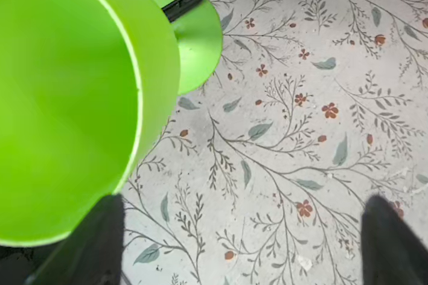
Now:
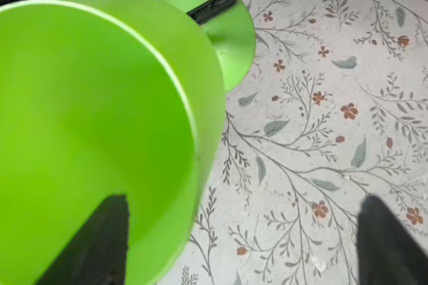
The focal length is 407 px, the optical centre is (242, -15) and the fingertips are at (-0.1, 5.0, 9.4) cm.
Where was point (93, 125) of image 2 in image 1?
[64, 98]
